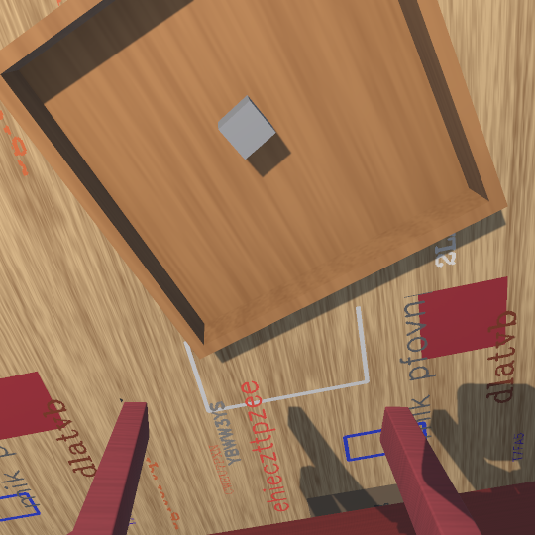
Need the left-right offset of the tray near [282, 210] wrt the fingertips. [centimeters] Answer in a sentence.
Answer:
To line the gripper up with the tray near [282, 210], it needs to move 1.5 cm to the right.
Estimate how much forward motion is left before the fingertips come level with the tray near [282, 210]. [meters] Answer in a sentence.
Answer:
The forward offset of the tray near [282, 210] from the gripper's fingertips along the gripper's pointing direction is 0.119 m.
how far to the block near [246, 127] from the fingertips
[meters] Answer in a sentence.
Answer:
From the end effector fingertips to the block near [246, 127] it is 0.121 m.
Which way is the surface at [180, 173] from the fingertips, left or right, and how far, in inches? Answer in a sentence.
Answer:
For the fingers to line up with the surface at [180, 173], the hand should shift 1.4 in to the left.
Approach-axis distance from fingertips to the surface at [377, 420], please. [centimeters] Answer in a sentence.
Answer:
The forward offset of the surface at [377, 420] from the gripper's fingertips along the gripper's pointing direction is 13.4 cm.
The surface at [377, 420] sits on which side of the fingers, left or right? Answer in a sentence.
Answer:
In this image, the surface at [377, 420] sits on the gripper's right.
